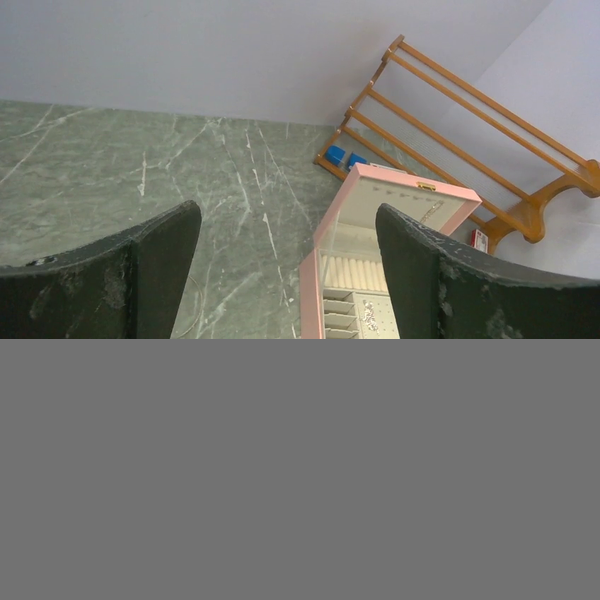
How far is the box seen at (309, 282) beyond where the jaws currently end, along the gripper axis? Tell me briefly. 9.9cm along the approach axis.
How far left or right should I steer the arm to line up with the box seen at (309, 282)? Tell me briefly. Just about 2.3cm right.
